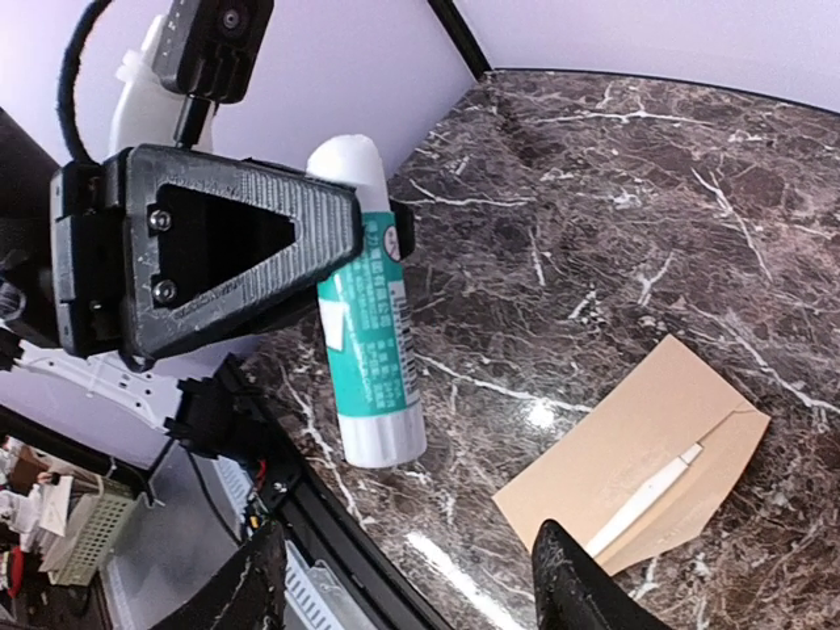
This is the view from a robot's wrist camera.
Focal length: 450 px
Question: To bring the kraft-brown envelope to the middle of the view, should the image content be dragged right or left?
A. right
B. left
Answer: B.

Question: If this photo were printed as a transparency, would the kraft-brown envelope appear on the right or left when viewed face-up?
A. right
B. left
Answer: A.

